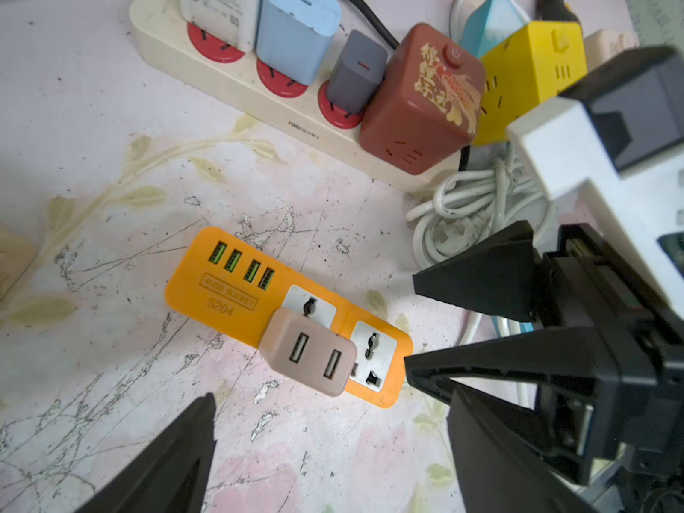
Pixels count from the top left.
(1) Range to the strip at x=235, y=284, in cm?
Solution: I'd say 16.8 centimeters.
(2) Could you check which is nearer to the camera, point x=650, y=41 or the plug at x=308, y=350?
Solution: The plug at x=308, y=350 is closest.
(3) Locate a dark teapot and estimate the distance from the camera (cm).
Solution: I can't spot any dark teapot.
